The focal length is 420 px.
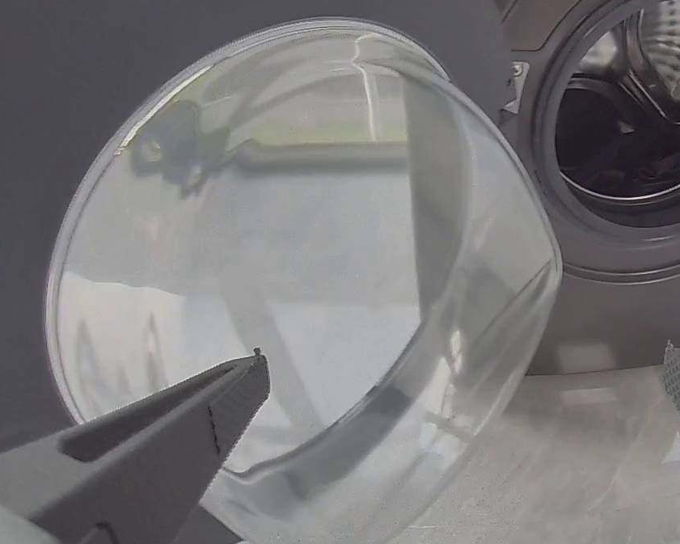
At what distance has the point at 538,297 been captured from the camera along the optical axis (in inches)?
10.30

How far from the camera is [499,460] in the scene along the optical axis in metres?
0.59

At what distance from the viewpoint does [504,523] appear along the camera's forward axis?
0.53m

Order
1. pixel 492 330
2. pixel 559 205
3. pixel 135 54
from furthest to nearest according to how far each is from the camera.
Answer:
1. pixel 559 205
2. pixel 492 330
3. pixel 135 54

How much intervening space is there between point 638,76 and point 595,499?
2.211 feet

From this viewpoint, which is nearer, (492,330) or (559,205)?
(492,330)

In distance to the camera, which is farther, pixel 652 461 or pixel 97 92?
pixel 652 461

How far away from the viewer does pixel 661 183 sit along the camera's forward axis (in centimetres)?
45.5

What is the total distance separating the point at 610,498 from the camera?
50.4cm

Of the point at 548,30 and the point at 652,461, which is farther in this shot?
the point at 652,461

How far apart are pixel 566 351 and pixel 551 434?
132 millimetres

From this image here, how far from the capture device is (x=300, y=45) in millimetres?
167

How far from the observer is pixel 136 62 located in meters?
0.13

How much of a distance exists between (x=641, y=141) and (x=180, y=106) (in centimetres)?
59.8

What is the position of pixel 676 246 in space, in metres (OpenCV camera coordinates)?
(0.424, -0.008, 0.432)

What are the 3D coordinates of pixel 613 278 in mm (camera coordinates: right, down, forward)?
(351, 26, 483)

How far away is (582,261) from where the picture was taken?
1.572 feet

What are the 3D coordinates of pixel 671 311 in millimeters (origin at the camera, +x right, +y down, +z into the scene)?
(471, 89, 504)

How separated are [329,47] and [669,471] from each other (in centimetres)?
70.9

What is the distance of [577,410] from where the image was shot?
0.61 meters

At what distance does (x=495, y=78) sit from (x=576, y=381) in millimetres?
569

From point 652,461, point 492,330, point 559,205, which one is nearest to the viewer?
point 492,330

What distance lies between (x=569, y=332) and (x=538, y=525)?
277mm
